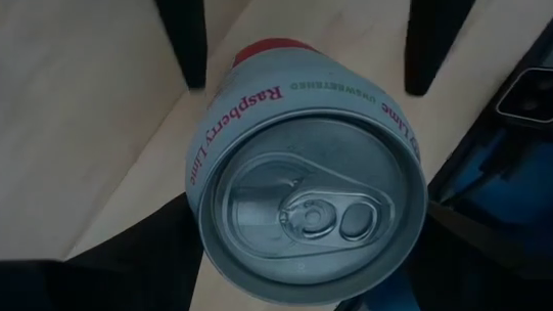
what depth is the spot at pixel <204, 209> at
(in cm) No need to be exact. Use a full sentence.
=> The spot at pixel <204, 209> appears at a camera distance of 8 centimetres.
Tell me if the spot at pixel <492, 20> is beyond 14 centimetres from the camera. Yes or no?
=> Yes
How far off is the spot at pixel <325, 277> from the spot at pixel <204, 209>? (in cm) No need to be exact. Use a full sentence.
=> Measured in 3D, the distance from the spot at pixel <204, 209> to the spot at pixel <325, 277> is 4 centimetres.
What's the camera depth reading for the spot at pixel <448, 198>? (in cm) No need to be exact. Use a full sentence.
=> The z-distance from the camera to the spot at pixel <448, 198> is 27 centimetres.
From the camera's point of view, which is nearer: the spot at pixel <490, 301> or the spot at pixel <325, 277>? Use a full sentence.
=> Between the spot at pixel <490, 301> and the spot at pixel <325, 277>, the one that comes first in depth is the spot at pixel <490, 301>.
